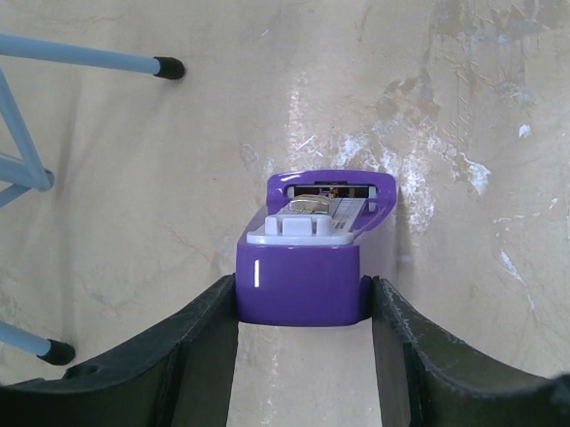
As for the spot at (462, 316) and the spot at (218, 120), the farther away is the spot at (218, 120).
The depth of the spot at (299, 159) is 14 inches.
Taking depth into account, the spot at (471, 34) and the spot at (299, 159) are 7 inches apart.
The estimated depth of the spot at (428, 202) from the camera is 12 inches.
